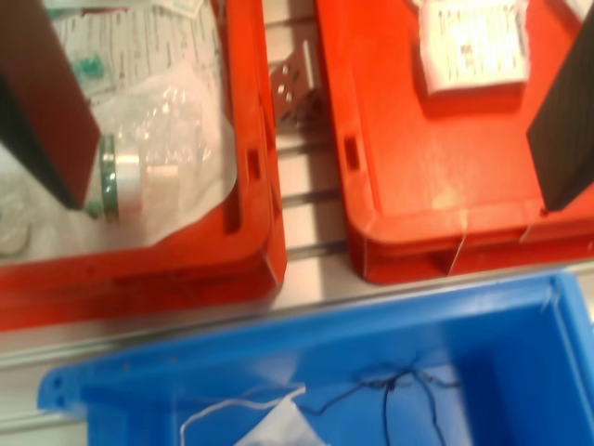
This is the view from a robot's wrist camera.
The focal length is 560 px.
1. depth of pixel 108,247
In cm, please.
about 38.4 cm
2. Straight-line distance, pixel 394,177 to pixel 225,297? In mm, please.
about 142 mm
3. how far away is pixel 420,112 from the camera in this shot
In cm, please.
about 41.1 cm
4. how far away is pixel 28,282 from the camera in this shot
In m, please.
about 0.305 m
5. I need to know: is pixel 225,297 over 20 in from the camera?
no
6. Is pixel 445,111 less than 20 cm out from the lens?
no
